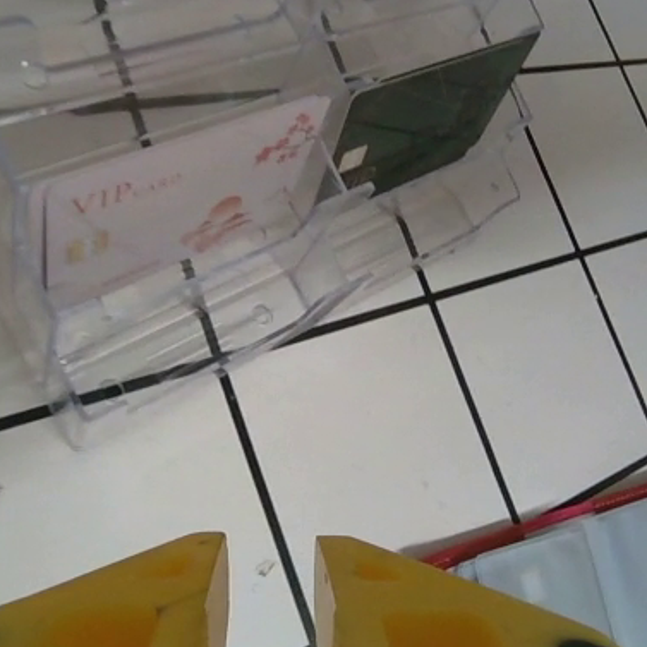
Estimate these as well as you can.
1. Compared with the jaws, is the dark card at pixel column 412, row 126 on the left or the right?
The lateral correction needed for the dark card at pixel column 412, row 126 is to the right.
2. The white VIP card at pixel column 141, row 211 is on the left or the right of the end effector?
Measured against the claw, the white VIP card at pixel column 141, row 211 lies left.
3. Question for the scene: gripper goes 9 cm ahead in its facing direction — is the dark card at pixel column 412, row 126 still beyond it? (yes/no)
yes
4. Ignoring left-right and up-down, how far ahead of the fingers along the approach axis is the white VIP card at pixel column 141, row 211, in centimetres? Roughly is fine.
The along-axis distance from the fingertips to the white VIP card at pixel column 141, row 211 works out to 10 cm.
